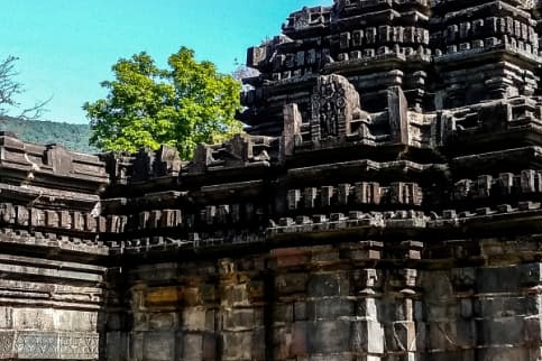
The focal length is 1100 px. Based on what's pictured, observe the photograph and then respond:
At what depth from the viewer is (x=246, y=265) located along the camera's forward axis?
12846 mm

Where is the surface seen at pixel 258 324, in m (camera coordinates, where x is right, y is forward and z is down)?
(-0.15, 12.79, 1.68)

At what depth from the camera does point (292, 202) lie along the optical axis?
1212 cm

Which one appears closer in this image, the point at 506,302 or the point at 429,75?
the point at 506,302

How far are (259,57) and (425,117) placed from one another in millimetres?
6507

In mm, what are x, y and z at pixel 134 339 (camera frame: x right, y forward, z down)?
(-1720, 13701, 1994)

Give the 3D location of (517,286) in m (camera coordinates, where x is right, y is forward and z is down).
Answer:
(2.53, 11.37, 1.09)

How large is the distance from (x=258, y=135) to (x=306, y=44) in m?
1.58

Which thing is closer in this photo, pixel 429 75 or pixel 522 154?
pixel 522 154

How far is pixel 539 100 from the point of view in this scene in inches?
476

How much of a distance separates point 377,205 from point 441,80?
4.01 meters

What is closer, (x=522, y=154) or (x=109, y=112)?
(x=522, y=154)

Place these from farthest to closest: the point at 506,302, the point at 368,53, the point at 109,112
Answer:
1. the point at 109,112
2. the point at 368,53
3. the point at 506,302

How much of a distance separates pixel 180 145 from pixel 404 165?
85.9 ft

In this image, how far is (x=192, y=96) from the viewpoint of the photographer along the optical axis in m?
38.7

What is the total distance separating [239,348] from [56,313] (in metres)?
2.29

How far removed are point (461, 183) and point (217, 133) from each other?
89.0ft

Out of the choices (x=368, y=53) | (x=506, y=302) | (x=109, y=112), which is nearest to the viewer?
(x=506, y=302)

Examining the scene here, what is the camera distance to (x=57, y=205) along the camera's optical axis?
13.6 m

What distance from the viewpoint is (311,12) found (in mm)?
17269

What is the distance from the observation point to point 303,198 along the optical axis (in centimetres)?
1205

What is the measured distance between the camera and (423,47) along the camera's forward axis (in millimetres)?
15202

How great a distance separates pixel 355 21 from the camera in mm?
15449
